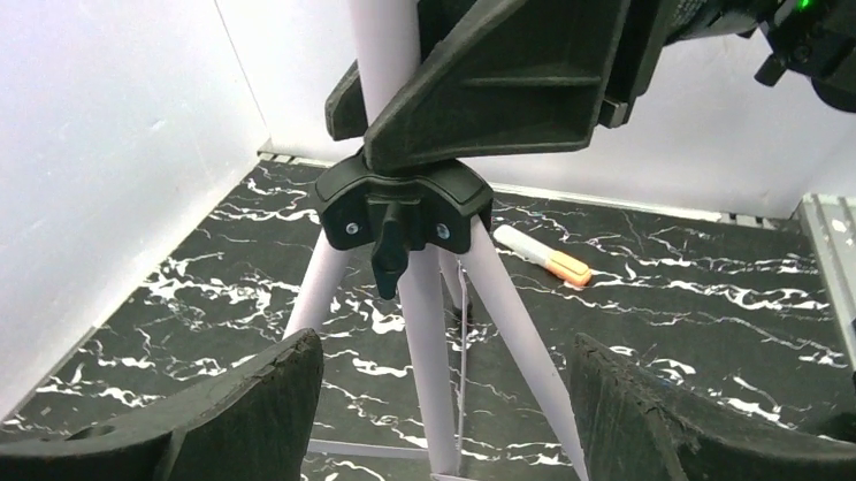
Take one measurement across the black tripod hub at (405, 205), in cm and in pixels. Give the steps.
Real size ≈ 5.3 cm
Edge pixels: (336, 248), (467, 167)
Size in pixels = √((467 − 336)² + (248 − 167)²) = 154 px
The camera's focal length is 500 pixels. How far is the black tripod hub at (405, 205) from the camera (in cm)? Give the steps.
Depth = focal length × real size ÷ size in pixels = 500 × 5.3 ÷ 154 = 17.2 cm
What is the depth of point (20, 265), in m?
0.450
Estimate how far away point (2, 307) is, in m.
0.442
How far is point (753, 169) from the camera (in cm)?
58.3
